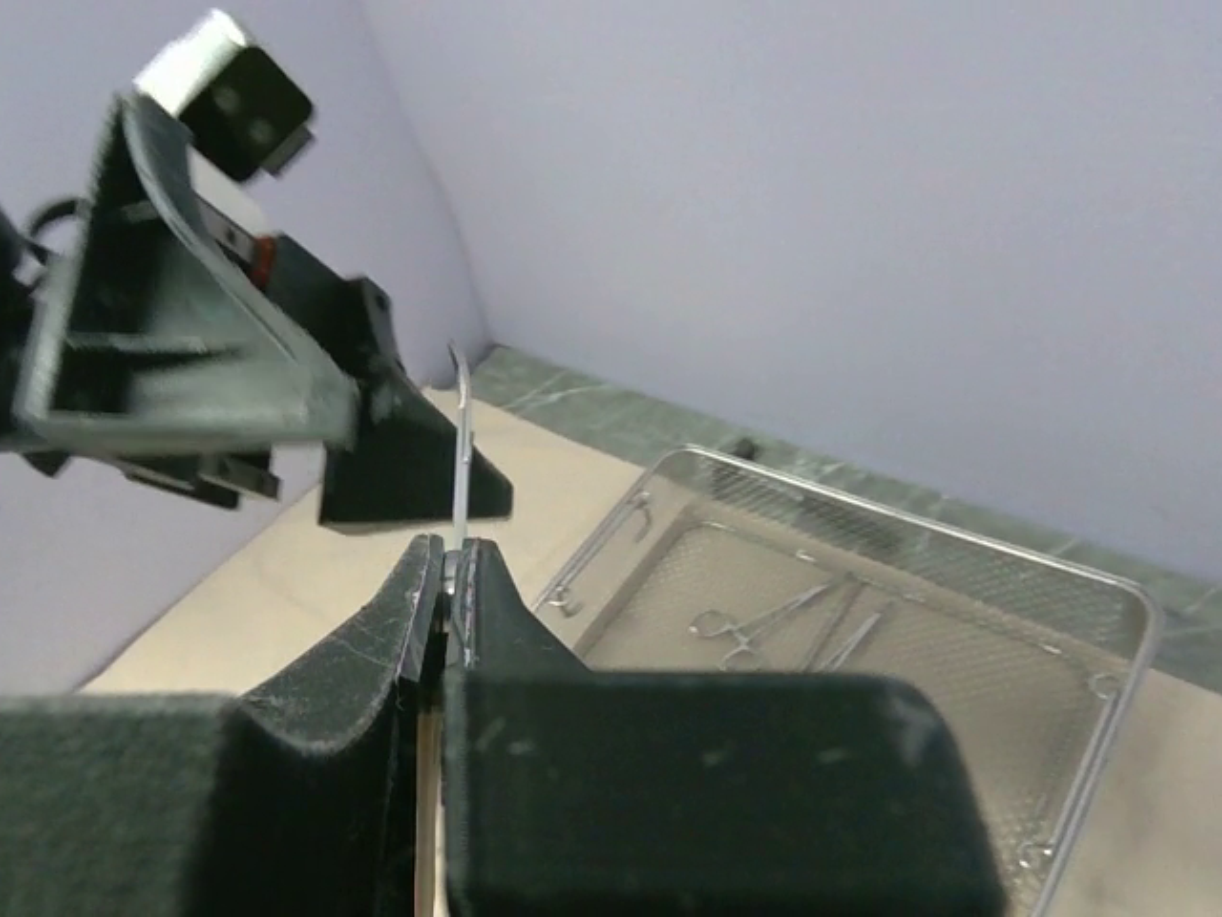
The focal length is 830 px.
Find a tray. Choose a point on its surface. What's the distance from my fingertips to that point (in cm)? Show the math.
Where the fingertips would meet: pixel (458, 559), depth ~ 14.9 cm
Tray: pixel (1018, 635), depth ~ 55.6 cm
Ahead = object depth - fingertip depth = 55.6 - 14.9 = 40.7 cm
Right of the fingertips ~ 36.3 cm
Down from the fingertips ~ 10.3 cm
Total distance = sqrt(ahead**2 + right**2 + down**2) = sqrt(40.7**2 + 36.3**2 + 10.3**2) = 55.5 cm
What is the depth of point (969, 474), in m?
0.635
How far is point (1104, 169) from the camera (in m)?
0.445
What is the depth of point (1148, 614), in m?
0.473
